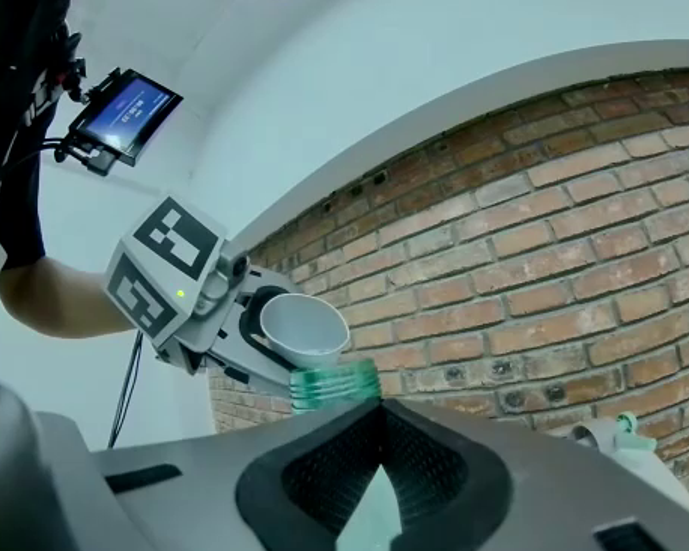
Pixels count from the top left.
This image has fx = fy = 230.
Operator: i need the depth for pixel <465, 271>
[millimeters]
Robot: 422 mm
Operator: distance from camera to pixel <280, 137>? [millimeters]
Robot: 732 mm
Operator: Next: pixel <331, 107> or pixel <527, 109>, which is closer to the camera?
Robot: pixel <527, 109>
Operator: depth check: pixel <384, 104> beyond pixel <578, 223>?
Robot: yes
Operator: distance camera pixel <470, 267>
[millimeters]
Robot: 415 mm
